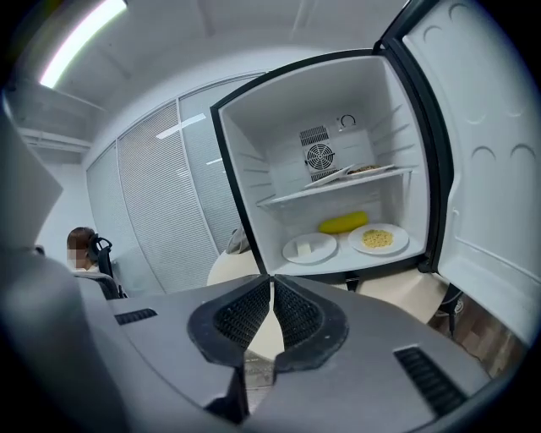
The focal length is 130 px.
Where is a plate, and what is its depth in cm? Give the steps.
Position in the image: (324, 243)
Edges: (282, 253), (336, 244)
Size in pixels = sqrt((336 - 282)^2 + (253 - 244)^2) = 55 px
Physical size ≈ 15.2 cm
Depth = focal length * physical size / size in pixels = 130 * 15.2 / 55 = 35.9 cm
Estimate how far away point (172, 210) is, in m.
1.22
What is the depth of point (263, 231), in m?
0.31
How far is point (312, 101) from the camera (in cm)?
26.4
